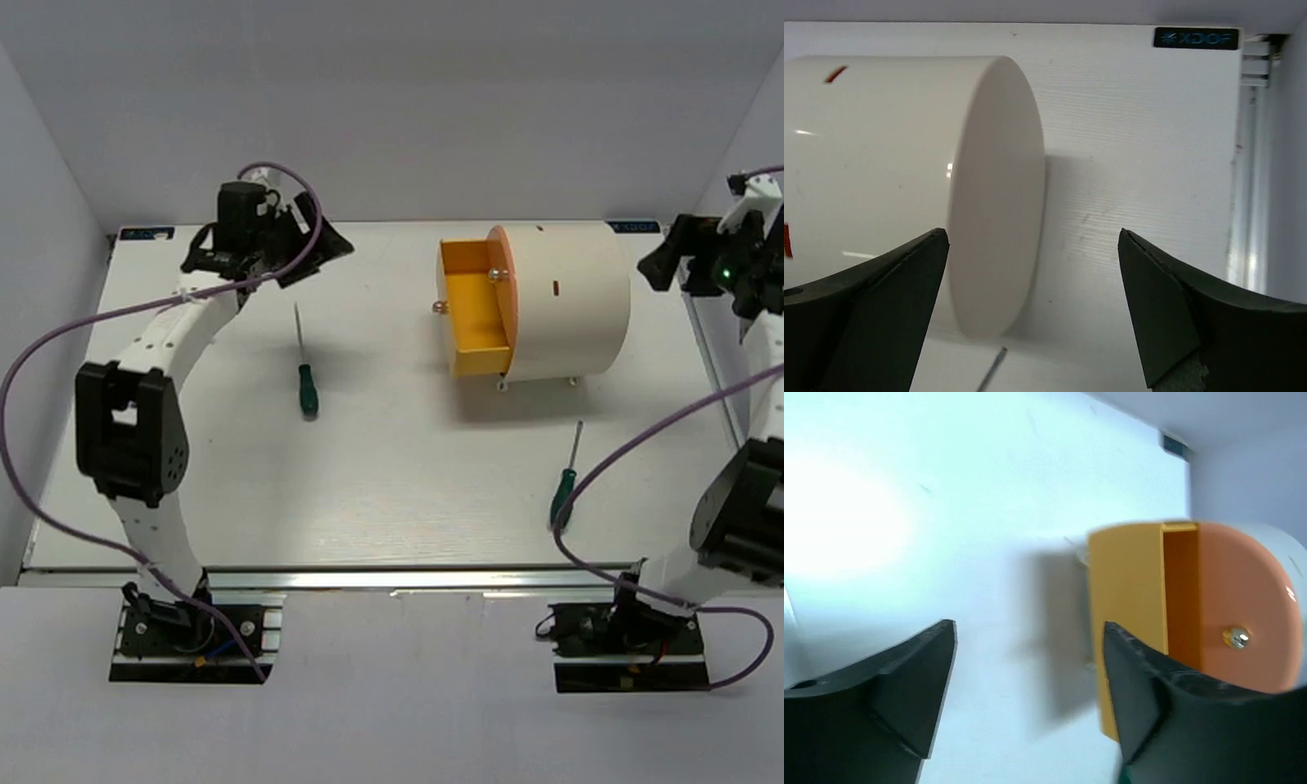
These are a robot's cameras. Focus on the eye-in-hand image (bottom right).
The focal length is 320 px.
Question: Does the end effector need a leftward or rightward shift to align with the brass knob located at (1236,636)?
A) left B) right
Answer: B

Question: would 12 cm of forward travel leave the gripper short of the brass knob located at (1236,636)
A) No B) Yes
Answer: A

